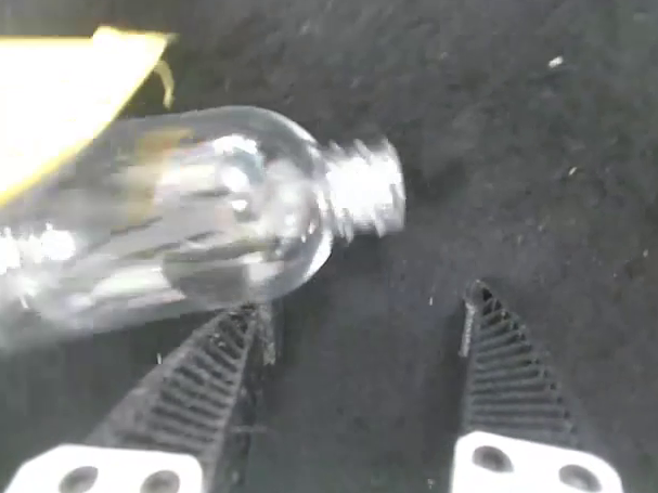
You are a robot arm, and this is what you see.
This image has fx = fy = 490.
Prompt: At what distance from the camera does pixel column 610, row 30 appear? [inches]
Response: 5

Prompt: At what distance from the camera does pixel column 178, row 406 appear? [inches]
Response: 4

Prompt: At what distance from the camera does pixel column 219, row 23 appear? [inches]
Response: 5

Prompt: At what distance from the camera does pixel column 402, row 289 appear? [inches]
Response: 5

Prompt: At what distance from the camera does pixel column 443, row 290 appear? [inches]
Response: 5

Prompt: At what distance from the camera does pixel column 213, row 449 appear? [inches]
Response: 3

